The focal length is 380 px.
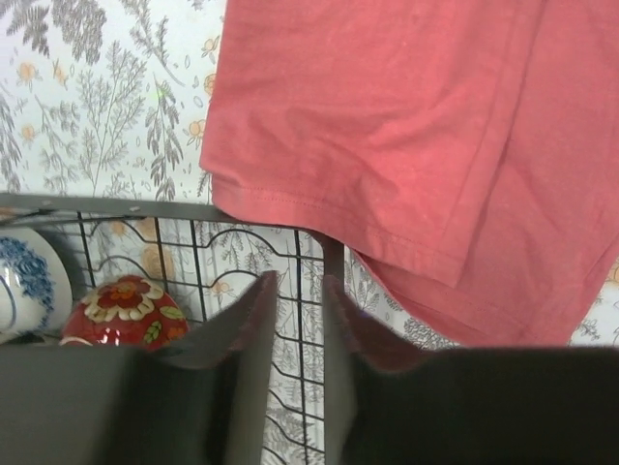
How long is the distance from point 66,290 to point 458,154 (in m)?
0.38

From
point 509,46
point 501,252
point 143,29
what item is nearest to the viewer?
point 509,46

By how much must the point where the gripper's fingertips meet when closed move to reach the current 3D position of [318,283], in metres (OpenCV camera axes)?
(0.015, 0.020, 0.157)

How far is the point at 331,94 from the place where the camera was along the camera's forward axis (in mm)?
263

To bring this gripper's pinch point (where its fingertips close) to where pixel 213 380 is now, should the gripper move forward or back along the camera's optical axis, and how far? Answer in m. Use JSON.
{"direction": "back", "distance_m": 0.106}

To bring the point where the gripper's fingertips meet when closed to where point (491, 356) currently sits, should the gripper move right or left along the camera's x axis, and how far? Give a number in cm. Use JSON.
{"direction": "right", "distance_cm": 1.8}

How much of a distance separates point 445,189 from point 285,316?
0.16 m

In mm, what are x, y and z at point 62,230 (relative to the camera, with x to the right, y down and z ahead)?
(-248, -6, 389)

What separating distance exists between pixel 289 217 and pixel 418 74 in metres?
0.12

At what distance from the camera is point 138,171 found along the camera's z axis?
1.121ft

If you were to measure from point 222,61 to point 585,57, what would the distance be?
22.8cm

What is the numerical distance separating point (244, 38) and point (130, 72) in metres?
0.11

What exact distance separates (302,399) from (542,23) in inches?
12.54

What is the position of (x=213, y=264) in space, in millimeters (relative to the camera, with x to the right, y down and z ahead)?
(-79, 26, 339)

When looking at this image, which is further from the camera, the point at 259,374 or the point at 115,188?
the point at 115,188

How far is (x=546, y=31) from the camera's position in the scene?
0.21 metres

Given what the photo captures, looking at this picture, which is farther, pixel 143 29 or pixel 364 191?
pixel 143 29

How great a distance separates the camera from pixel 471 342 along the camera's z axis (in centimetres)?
26.7

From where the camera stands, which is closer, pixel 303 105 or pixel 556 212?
pixel 556 212

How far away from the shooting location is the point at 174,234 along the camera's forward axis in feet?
1.13

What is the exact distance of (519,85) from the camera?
8.69 inches

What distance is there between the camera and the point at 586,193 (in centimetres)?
22.6

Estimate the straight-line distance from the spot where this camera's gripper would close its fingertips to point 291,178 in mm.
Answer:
121

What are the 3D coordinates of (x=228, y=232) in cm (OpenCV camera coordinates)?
(-6.2, -0.3, 32.4)

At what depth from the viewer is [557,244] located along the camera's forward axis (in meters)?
0.24

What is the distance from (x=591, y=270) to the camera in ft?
0.78

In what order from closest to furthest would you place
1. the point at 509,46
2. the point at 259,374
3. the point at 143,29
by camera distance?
the point at 259,374
the point at 509,46
the point at 143,29
